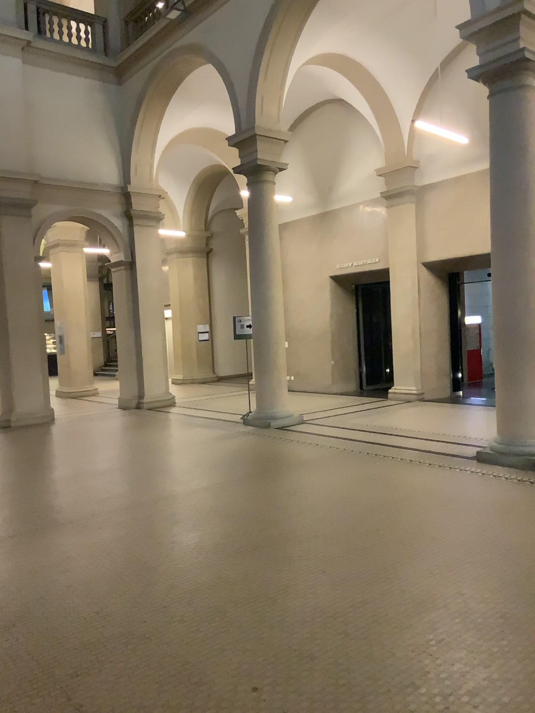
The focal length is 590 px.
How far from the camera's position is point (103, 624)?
3.19 m

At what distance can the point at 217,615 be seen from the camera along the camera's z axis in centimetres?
322

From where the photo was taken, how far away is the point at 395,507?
191 inches

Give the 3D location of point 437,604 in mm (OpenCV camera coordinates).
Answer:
(936, 1400, 3234)

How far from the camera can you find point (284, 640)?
295cm

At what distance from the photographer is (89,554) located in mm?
4160

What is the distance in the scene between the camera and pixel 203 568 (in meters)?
3.87

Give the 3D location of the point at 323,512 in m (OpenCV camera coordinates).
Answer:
(0.46, 1.34, 4.83)

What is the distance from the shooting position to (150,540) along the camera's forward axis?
4.39m

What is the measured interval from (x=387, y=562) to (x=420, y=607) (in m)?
0.60

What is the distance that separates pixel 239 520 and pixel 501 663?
2.43 m

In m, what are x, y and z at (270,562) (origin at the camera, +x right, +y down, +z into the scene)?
(0.03, 1.41, 3.90)

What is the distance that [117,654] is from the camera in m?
2.89

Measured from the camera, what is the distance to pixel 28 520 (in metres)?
4.87
